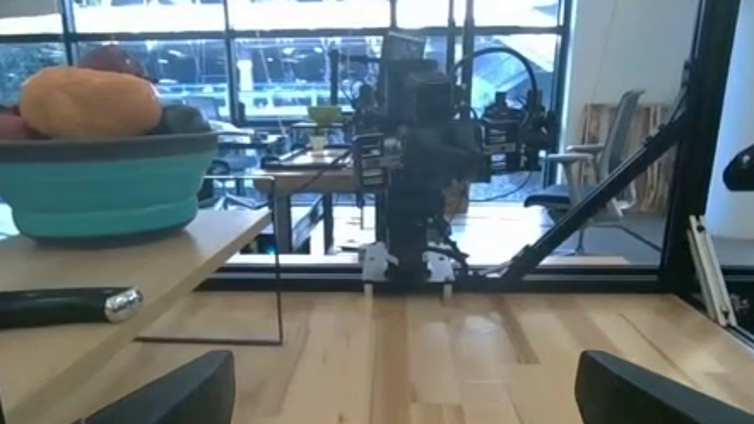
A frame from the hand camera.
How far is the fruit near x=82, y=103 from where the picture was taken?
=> 0.363 metres
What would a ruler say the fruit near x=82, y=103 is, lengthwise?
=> 0.090 metres
